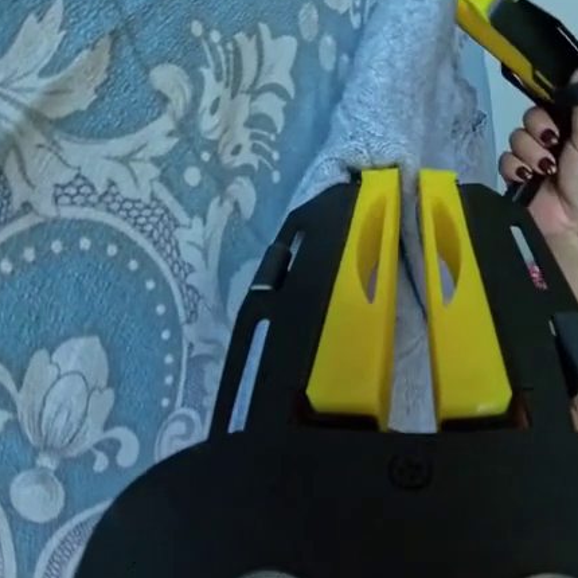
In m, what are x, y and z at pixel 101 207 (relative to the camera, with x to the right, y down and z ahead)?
(-0.064, -0.023, 0.120)

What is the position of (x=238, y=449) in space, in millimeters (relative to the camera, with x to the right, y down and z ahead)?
(-10, 27, 63)

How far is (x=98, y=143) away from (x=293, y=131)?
0.352 feet

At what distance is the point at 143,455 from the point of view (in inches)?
5.88

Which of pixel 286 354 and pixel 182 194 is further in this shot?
pixel 182 194

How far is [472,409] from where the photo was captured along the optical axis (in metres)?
0.063

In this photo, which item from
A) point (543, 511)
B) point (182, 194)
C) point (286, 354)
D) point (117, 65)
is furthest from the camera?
point (182, 194)

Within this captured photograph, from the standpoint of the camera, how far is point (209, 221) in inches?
6.25

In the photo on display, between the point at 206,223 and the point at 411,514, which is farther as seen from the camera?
the point at 206,223

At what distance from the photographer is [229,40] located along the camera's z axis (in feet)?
0.460

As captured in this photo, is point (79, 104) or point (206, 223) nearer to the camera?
point (79, 104)

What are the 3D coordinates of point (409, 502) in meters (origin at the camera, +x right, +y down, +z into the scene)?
(0.015, 0.032, 0.051)

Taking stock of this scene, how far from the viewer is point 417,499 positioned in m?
0.051

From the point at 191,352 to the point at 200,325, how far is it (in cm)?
1.2

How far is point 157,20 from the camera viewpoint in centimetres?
11.3

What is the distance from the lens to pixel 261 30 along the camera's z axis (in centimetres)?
15.2

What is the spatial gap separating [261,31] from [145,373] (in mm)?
155

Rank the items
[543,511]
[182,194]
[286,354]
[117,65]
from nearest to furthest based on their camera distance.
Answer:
[543,511], [286,354], [117,65], [182,194]

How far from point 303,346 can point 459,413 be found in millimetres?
33

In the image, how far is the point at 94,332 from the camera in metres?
0.127

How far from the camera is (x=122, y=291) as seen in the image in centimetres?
13.4

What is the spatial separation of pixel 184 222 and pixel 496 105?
78.9 cm

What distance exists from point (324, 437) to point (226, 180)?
0.413 ft
